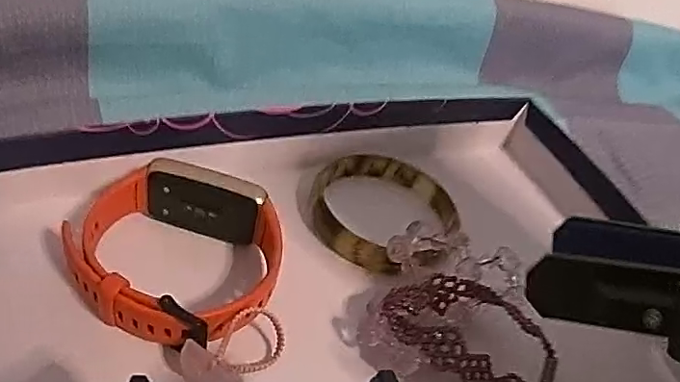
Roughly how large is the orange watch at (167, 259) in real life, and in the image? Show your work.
Physical size ≈ 6.8 cm
Edge pixels: (95, 312), (264, 190)
Size in pixels = √((264 - 95)² + (312 - 190)²) = 208 px
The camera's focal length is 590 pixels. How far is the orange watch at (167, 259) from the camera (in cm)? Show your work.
Depth = focal length × physical size / size in pixels = 590 × 6.8 / 208 = 19.3 cm
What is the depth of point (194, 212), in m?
0.207
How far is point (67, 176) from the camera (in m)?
0.206
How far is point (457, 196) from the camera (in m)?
0.254
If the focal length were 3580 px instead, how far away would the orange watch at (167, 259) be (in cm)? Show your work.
Depth = focal length × physical size / size in pixels = 3580 × 6.8 / 208 = 117.0 cm
